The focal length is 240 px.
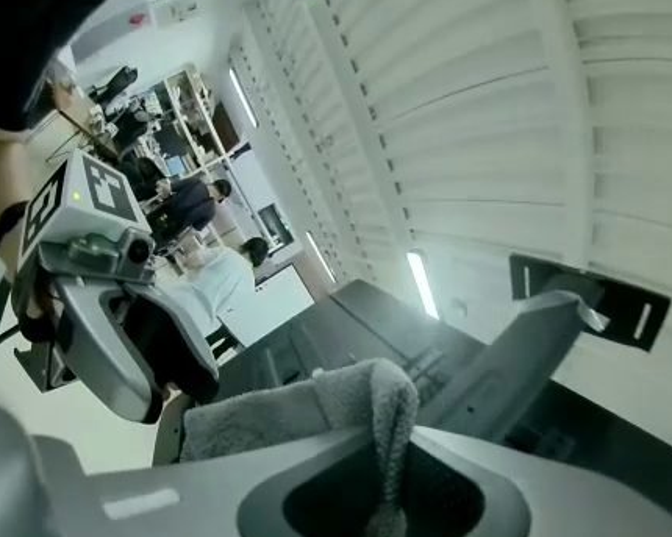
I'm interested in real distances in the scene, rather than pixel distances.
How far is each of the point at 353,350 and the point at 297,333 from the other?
0.210 m

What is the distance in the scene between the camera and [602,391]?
2.922ft

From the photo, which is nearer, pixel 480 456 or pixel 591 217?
pixel 480 456

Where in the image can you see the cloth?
(300, 411)

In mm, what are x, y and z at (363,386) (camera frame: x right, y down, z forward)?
(12, 58, 106)

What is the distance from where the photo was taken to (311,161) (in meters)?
3.544

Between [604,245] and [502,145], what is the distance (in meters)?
0.831

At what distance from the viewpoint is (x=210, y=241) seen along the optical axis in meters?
4.570

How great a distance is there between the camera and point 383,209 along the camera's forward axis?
2403 millimetres

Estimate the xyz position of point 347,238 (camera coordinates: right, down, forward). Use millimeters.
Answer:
(188, -512, 4018)

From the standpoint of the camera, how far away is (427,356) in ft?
1.027

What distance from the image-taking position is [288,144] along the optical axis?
438.9 centimetres

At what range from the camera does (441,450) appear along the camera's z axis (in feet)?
0.202

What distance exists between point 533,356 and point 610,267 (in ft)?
4.675

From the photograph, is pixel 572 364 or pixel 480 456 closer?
pixel 480 456

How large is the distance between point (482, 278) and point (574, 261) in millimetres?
943

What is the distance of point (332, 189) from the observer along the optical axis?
12.168 feet

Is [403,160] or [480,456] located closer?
[480,456]
